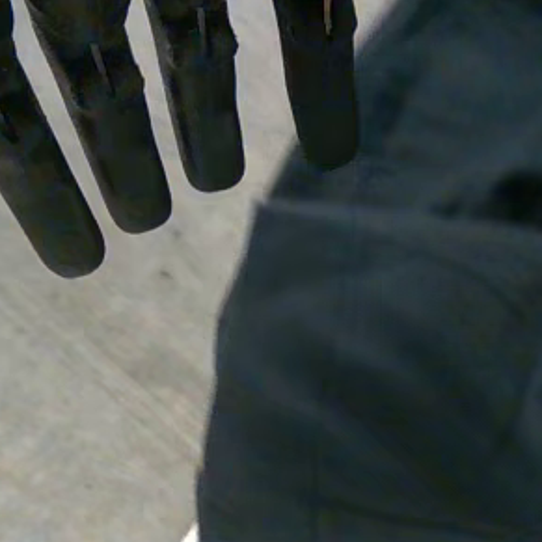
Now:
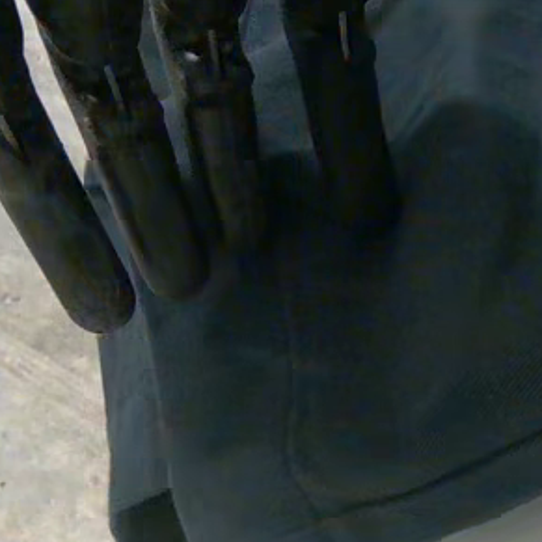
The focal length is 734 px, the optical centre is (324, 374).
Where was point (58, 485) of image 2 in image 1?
[131, 493]
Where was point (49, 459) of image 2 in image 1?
[127, 470]
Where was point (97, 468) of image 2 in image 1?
[165, 483]
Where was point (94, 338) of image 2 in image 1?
[177, 373]
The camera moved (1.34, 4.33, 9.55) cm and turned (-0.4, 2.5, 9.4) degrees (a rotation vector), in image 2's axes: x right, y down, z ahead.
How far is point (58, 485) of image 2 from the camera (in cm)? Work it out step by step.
In image 1: (131, 493)
Lens distortion: small
With the camera's turn undone = (131, 493) rotated by (0.4, -2.5, -9.4) degrees = (119, 522)
Parallax in x = 119 - 58 = 61 px
Pixels from centre = 119 - 324 = -205 px
Depth = (focal length * move right - pixels from centre * move ahead) / parallax = (734 * 1.34 - (-205) * 9.55) / 61 = (983.56 - (-1957.75)) / 61 = 2941.31 / 61 = 48.2 cm
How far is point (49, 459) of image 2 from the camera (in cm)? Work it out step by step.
In image 1: (127, 470)
Lens distortion: small
With the camera's turn undone = (127, 470) rotated by (0.4, -2.5, -9.4) degrees = (111, 500)
Parallax in x = 111 - 49 = 62 px
Pixels from centre = 111 - 324 = -213 px
Depth = (focal length * move right - pixels from centre * move ahead) / parallax = (734 * 1.34 - (-213) * 9.55) / 62 = (983.56 - (-2034.15)) / 62 = 3017.71 / 62 = 48.7 cm
